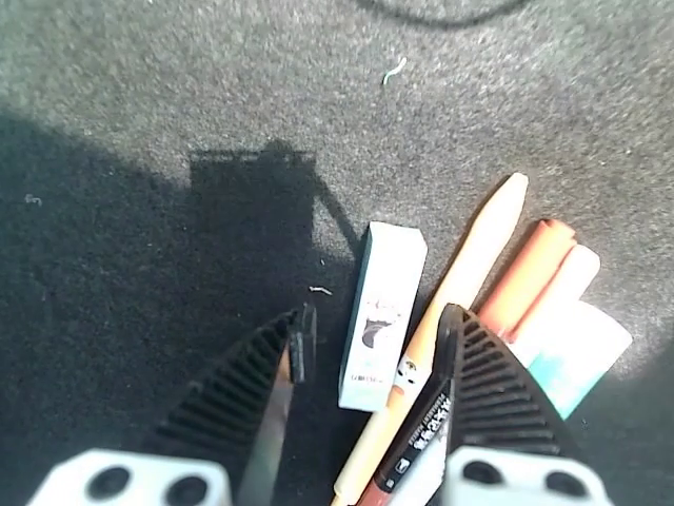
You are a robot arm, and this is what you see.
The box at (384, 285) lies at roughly 15.2 cm from the camera.
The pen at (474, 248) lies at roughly 15.6 cm from the camera.
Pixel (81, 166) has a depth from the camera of 15.1 cm.
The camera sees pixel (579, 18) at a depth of 13.5 cm.
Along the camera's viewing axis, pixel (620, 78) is 14.1 cm out.
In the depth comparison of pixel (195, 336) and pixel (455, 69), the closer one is pixel (455, 69).
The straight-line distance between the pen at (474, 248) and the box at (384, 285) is 3.2 cm.
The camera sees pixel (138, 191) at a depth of 15.4 cm.
